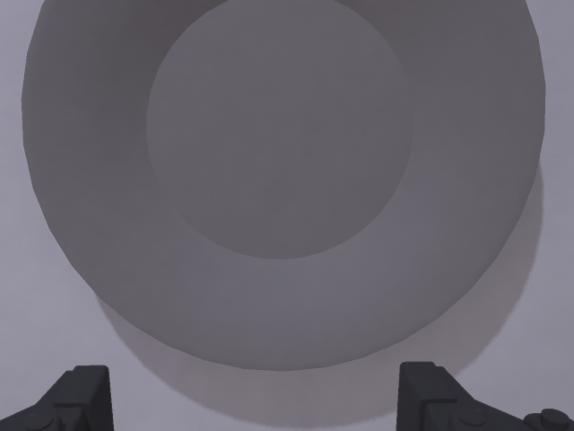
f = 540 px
How much distance separates the camera from the plate at column 282, row 163?
=> roughly 180 millimetres
What's the distance from my viewpoint to the point at column 146, row 189?
=> roughly 177 millimetres
Determine whether the point at column 98, row 278 is positioned at a distance of less than 400 millimetres from the camera. (yes/no)
=> yes
i need the depth for the point at column 538, row 380
=> roughly 210 millimetres
